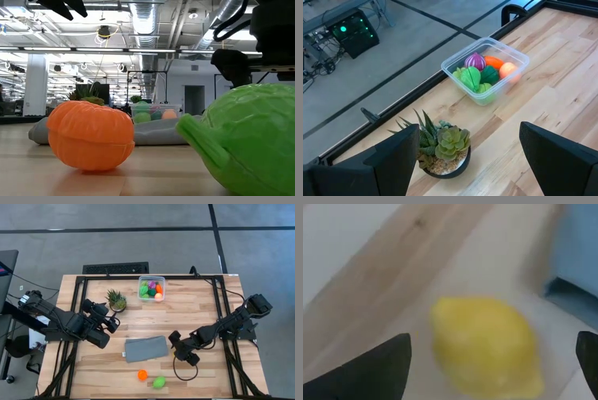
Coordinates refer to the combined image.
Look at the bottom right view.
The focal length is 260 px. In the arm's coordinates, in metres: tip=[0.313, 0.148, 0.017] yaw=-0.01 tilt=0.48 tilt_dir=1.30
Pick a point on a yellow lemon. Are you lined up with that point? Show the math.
Yellow lemon: at (487, 348)
Where the gripper would land: (489, 339)
Gap right in the picture ≈ -0.001 m
Gap up in the picture ≈ -0.004 m
Picture right, in the arm's axes = (cos(yaw), sin(yaw)) = (cos(-0.01), sin(-0.01)) = (1.000, -0.010)
Picture up, in the arm's axes = (-sin(yaw), cos(yaw)) = (0.010, 1.000)
Move = gap right × picture right + gap up × picture up = -0.001 × (1.000, -0.010) + (-0.004) × (0.010, 1.000) = (-0.001, -0.004) m
Target = tip + move = (0.313, 0.148) + (-0.001, -0.004) = (0.312, 0.144) m
Distance to move = √((-0.001)² + (-0.004)²) = 0.004 m
Lined up (within 0.02 m)? 0.004 < 0.02, so yes
